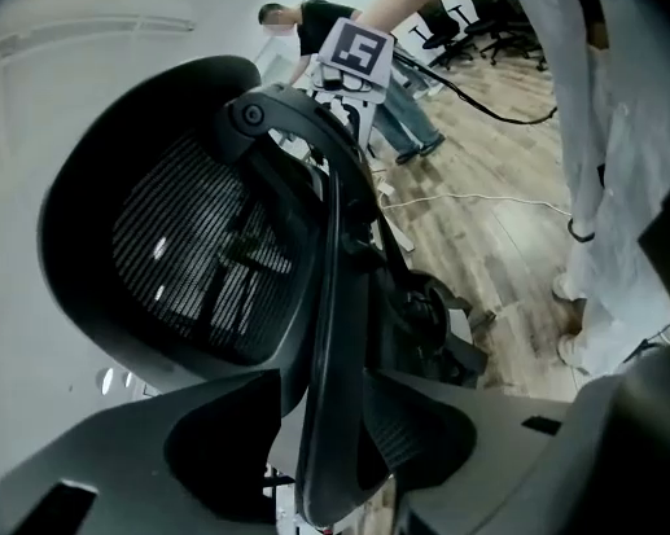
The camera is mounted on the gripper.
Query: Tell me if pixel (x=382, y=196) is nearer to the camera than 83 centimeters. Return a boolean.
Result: False
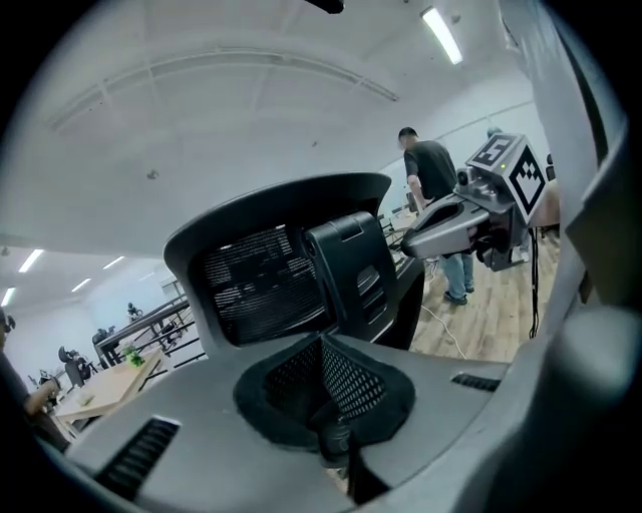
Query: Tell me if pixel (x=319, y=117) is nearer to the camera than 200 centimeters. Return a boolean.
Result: False
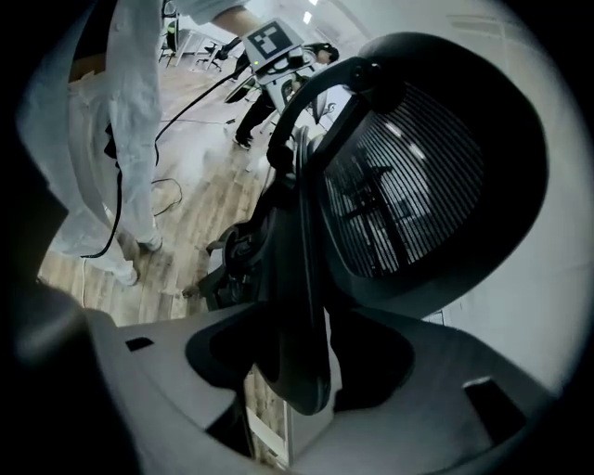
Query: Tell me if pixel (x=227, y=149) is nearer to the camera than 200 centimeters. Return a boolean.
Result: True
